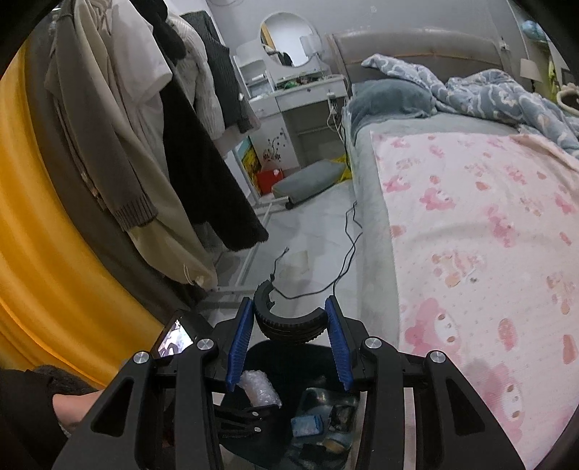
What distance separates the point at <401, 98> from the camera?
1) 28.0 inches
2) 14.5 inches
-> 1) 28.0 inches
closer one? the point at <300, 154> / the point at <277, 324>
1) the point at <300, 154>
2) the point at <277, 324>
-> 2) the point at <277, 324>
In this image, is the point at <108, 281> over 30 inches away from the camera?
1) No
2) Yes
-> 1) No
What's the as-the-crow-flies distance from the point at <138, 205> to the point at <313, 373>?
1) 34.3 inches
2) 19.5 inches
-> 2) 19.5 inches
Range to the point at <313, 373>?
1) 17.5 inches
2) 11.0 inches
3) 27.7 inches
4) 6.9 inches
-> 1) 17.5 inches
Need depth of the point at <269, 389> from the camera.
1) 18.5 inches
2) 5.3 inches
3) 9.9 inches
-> 3) 9.9 inches
